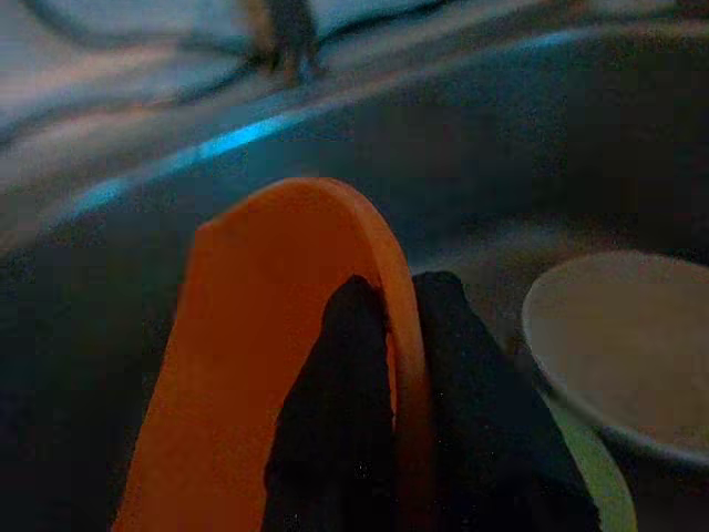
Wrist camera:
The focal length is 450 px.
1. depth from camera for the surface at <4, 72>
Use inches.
About 11.3 inches.
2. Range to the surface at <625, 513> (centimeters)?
About 22.2 centimeters from the camera.
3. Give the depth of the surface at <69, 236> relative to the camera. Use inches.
Estimated at 9.9 inches.
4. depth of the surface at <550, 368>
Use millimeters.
Around 284 millimeters.
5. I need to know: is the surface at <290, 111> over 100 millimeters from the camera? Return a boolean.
True
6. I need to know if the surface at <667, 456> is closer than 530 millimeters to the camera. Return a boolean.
True
